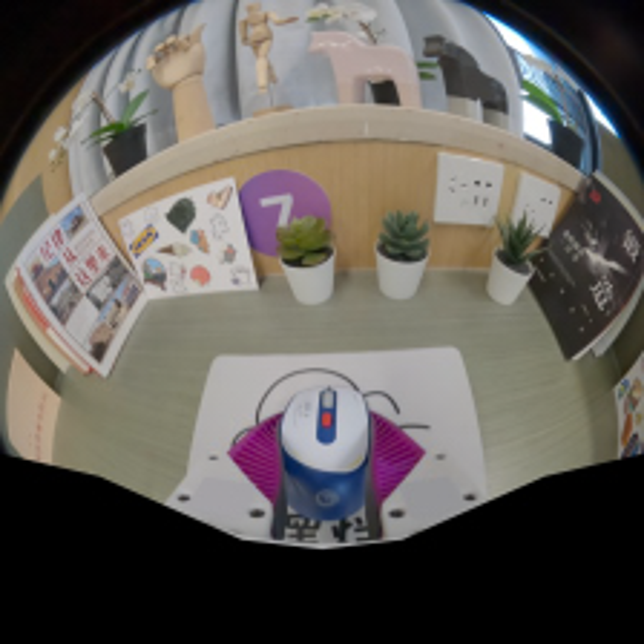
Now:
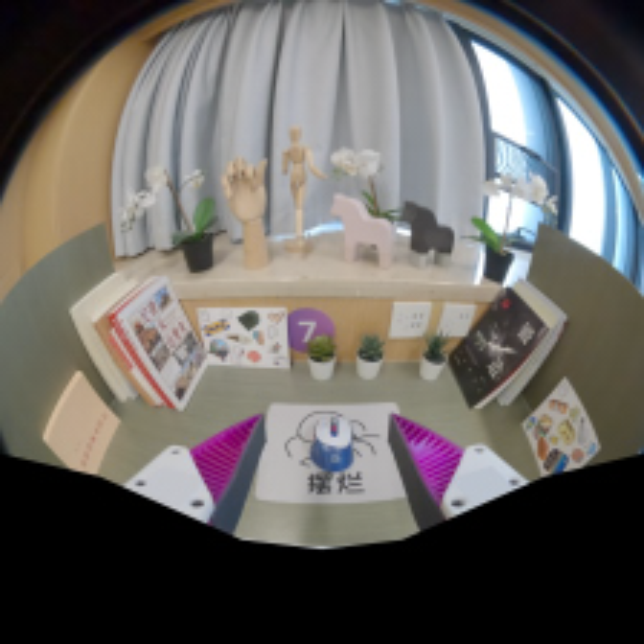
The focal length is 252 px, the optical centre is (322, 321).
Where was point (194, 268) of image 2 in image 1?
[119, 171]
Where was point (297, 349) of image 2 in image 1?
[265, 251]
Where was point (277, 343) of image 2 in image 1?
[230, 245]
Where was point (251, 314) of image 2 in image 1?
[182, 205]
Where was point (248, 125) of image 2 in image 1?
out of view
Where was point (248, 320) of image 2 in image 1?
[180, 216]
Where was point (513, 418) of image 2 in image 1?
[606, 379]
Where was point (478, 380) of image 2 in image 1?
[578, 311]
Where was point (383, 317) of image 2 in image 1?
[423, 181]
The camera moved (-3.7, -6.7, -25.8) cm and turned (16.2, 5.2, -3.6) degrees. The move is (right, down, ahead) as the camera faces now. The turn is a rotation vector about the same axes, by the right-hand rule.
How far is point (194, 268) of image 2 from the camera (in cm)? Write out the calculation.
In image 1: (119, 171)
Lens distortion: too large to triangulate
Estimated depth ≈ 52.6 cm
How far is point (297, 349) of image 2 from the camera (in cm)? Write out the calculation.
In image 1: (265, 251)
Lens distortion: small
Corrected for the turn = (265, 251) rotated by (-16.2, -5.2, 3.6) degrees = (245, 319)
Parallax in x = 245 - 297 = -52 px
Pixels from centre = 245 - 322 = -77 px
Depth = (focal length × move right - pixels from centre × move ahead) / parallax = (252 × (-3.7) - (-77) × (-25.8)) / (-52) = (-932.4 - 1986.6) / (-52) = -2919 / (-52) = 56.1 cm
